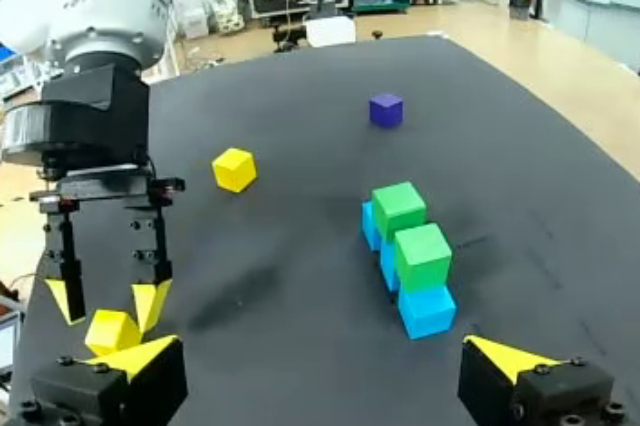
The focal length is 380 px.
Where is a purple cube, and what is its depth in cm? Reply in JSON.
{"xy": [387, 107], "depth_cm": 43.6}
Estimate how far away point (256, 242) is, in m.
0.329
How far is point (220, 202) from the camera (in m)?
0.370
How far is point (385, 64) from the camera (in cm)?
61.1
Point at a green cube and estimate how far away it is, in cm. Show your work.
Position in the image: (423, 249)
Edge pixels: (417, 226), (429, 287)
Size in the image = √((429 − 417)² + (287 − 226)²) = 62 px
True size ≈ 4.0 cm
Distance from the camera = focal length × true size / size in the image = 380 × 4.0 / 62 = 24.5 cm
